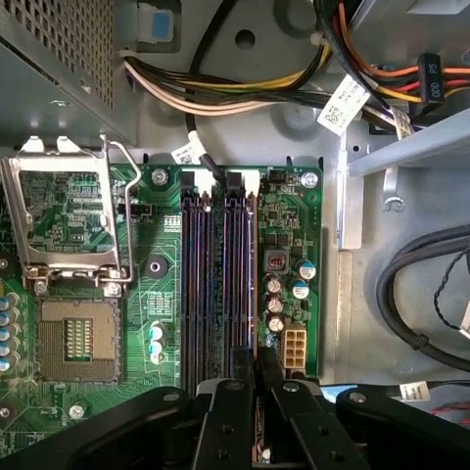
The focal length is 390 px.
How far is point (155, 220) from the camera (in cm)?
18.8
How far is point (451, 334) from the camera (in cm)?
20.2
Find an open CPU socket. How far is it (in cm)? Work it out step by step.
Pixel: (75, 338)
Edge pixels: (37, 340), (119, 340)
Apparent size = 119 - 37 = 82 px
Physical size ≈ 4.0 cm
Distance from the camera = focal length · physical size / apparent size = 390 · 4.0 / 82 = 19.0 cm
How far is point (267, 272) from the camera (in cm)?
18.4
